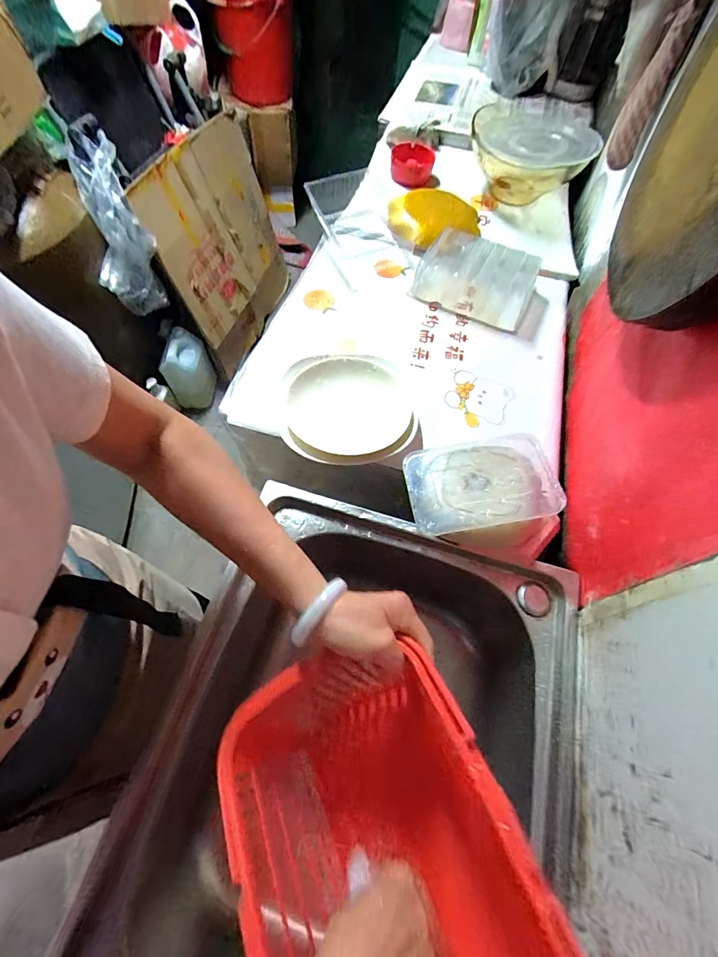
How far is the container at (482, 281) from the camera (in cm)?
72.6
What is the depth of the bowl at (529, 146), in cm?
83.8
